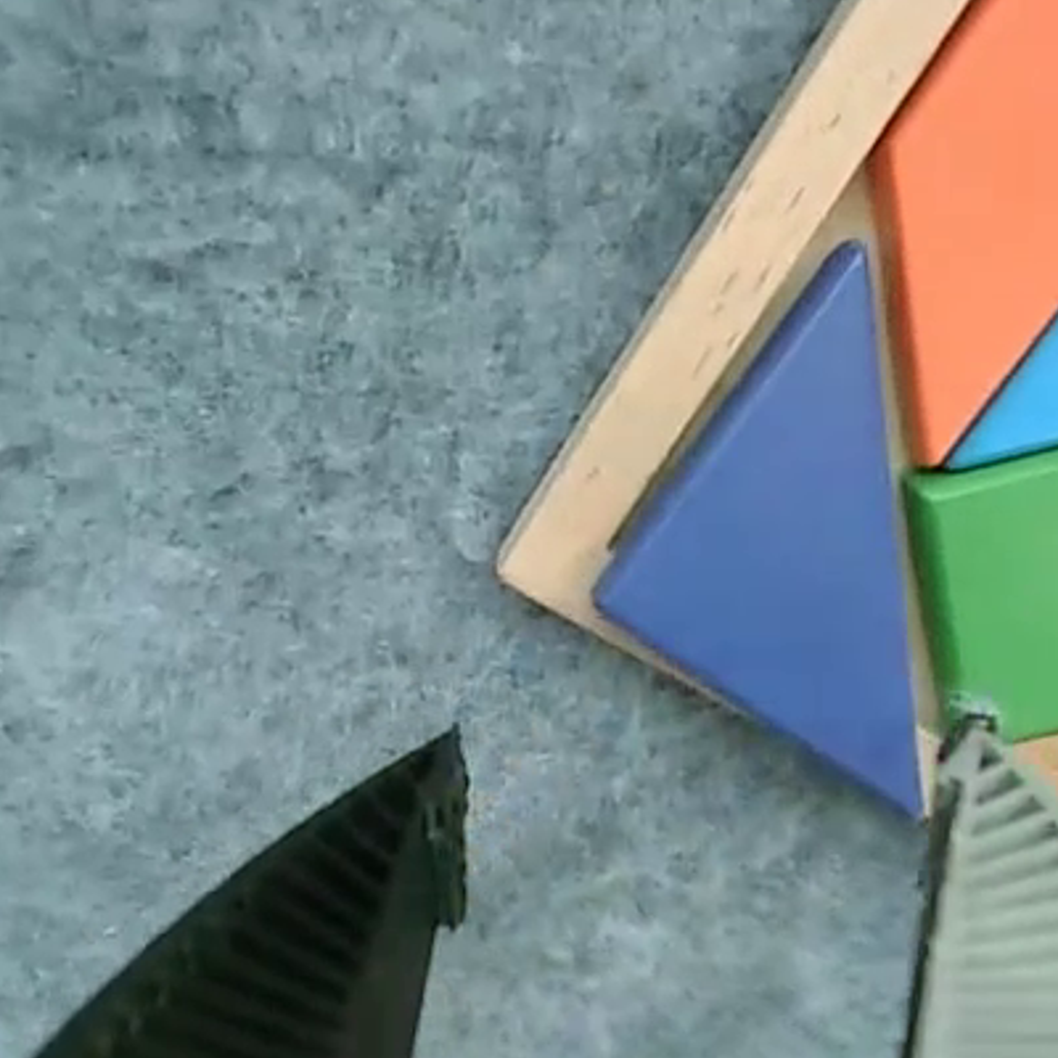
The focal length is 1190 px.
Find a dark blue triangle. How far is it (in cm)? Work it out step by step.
Location: (757, 569)
Endpoints: (616, 549), (901, 527)
Size in the image = √((901 − 616)² + (549 − 527)²) = 286 px
True size ≈ 3.2 cm
Depth = focal length × true size ÷ size in the image = 1190 × 3.2 ÷ 286 = 13.3 cm
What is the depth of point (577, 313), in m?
0.136
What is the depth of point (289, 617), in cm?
14.9
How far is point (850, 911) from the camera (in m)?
0.165
